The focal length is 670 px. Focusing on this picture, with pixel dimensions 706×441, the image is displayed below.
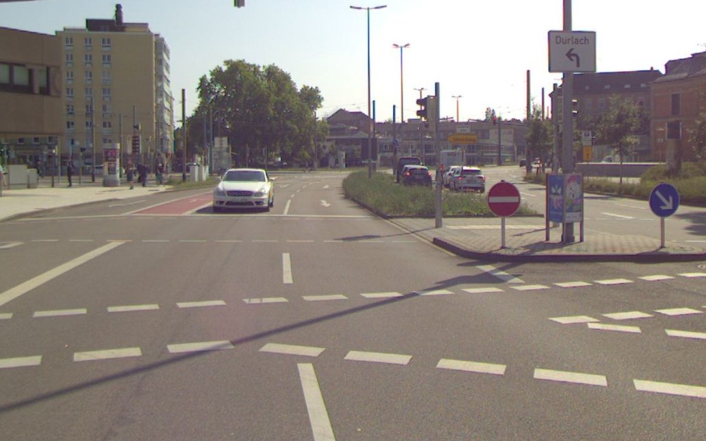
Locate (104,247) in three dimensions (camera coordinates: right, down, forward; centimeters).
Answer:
(-427, 44, 1158)

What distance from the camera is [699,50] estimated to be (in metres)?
27.1

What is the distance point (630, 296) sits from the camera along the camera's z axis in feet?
26.0

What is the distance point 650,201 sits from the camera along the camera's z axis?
39.6 feet

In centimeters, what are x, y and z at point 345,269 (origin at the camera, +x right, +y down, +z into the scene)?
(-10, 64, 941)

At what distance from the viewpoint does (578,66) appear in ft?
41.1

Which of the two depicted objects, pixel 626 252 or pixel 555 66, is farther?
pixel 555 66

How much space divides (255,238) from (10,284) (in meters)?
5.57

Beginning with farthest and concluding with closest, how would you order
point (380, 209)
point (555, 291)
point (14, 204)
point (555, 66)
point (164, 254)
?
point (14, 204) → point (380, 209) → point (555, 66) → point (164, 254) → point (555, 291)

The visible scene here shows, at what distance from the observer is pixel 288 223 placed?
16.0 metres

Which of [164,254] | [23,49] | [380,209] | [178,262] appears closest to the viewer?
[178,262]

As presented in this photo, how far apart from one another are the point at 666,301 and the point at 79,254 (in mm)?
8396

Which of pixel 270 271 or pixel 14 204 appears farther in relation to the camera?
pixel 14 204

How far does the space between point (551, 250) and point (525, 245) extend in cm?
45

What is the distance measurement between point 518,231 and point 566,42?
12.1 ft

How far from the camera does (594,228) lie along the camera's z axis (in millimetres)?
15240

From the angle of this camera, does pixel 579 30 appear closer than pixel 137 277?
No

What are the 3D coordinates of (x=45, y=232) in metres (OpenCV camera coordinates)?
(-6.18, 0.22, 13.52)

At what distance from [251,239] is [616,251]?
21.2 feet

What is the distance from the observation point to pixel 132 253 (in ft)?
35.4

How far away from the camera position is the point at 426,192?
20266 millimetres

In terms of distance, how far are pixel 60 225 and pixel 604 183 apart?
32306 millimetres

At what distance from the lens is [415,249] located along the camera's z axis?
11.7 m
